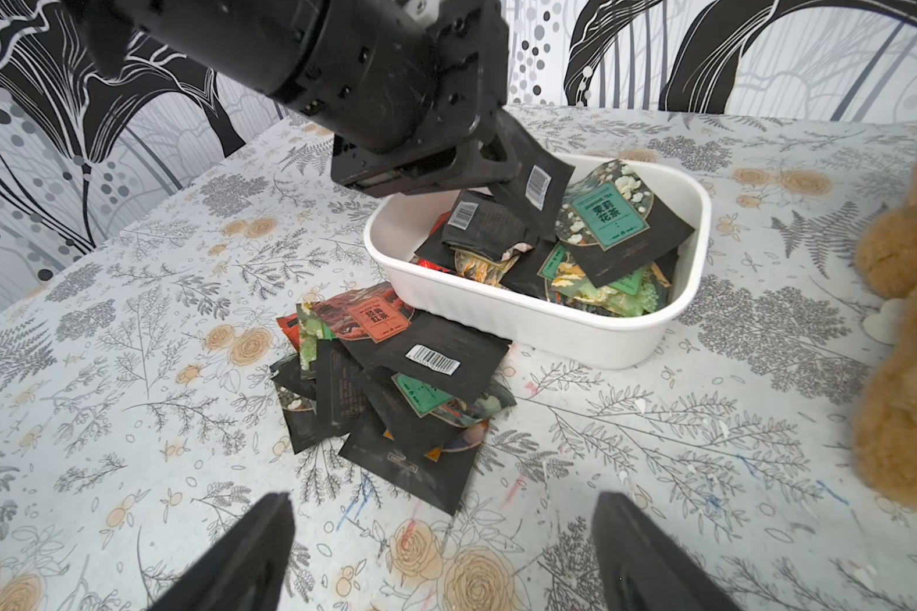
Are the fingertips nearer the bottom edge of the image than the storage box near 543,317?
yes
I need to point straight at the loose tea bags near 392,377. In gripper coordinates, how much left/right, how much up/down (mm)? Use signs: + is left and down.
37, 83
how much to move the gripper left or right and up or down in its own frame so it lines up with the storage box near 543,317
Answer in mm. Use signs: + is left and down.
-62, 38
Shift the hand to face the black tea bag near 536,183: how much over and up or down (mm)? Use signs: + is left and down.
-56, -35
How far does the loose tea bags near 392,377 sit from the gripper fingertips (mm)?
179
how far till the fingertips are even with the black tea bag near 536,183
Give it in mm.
182
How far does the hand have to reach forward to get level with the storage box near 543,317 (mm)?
155
